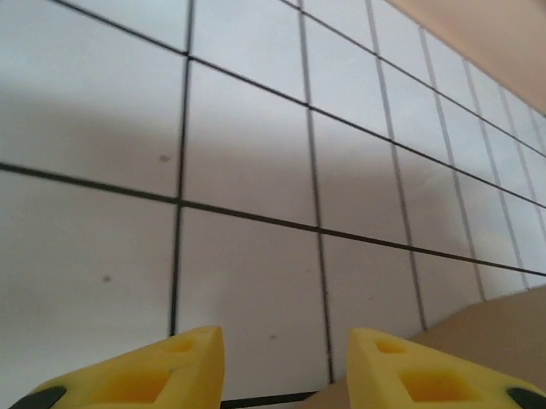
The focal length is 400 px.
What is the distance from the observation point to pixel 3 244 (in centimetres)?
16.0

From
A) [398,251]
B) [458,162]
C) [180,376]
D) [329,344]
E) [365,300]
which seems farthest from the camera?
[458,162]

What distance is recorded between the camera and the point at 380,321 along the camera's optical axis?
0.273 meters

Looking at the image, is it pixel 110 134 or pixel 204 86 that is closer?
pixel 110 134

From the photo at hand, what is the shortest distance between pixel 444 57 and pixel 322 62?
0.251 m

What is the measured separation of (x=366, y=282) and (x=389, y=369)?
0.701 ft

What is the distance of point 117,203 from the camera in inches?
7.60

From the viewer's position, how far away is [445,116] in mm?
444

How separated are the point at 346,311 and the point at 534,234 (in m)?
0.361

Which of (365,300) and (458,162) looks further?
(458,162)

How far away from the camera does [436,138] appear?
413 millimetres

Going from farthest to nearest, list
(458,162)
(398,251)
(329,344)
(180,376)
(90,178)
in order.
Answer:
(458,162) → (398,251) → (329,344) → (90,178) → (180,376)

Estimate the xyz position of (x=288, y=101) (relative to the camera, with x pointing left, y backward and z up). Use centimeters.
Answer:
(-1.2, -29.2, 7.6)

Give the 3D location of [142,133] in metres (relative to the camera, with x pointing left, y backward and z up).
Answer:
(0.070, -0.213, 0.038)

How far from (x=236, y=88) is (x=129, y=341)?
0.170 metres

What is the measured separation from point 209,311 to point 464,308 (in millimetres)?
236

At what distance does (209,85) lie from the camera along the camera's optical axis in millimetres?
252

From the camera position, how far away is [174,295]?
0.195 metres

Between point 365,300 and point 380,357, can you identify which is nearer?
point 380,357

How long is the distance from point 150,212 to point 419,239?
23.0 centimetres

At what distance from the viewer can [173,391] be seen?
0.064m

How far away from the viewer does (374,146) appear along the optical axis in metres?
0.339

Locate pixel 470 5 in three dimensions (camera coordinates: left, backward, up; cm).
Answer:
(-25.8, -50.6, 26.0)
